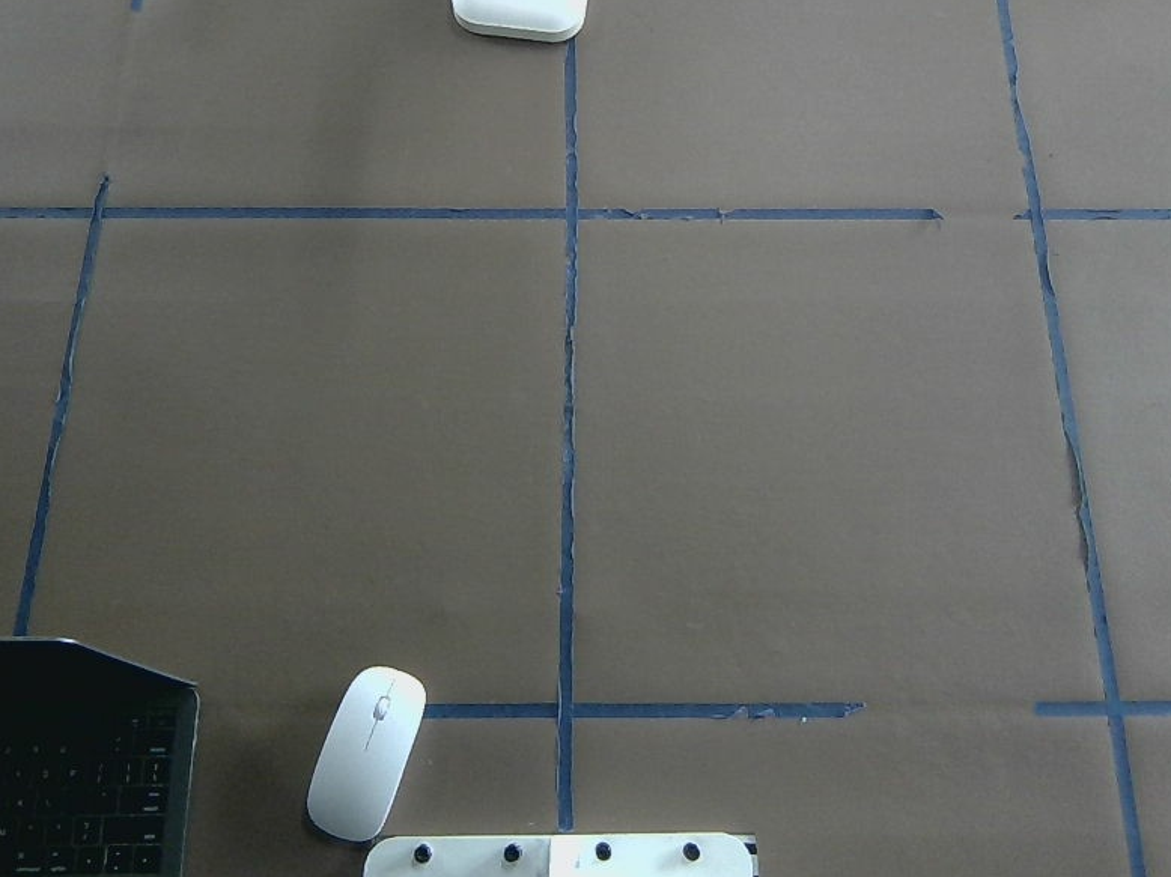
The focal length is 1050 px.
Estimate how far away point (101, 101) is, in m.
0.931
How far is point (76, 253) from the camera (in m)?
0.876
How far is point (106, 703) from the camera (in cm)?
74.3
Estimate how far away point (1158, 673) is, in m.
0.765
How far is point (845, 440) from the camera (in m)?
0.827
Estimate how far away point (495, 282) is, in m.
0.872
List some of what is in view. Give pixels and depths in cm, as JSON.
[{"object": "white computer mouse", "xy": [377, 721], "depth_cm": 72.9}]
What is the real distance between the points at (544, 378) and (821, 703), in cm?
32.0
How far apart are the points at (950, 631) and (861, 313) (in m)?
0.255
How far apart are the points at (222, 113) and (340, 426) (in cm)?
31.5
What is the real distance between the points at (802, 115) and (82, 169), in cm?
62.7
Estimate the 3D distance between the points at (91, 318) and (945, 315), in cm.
69.8
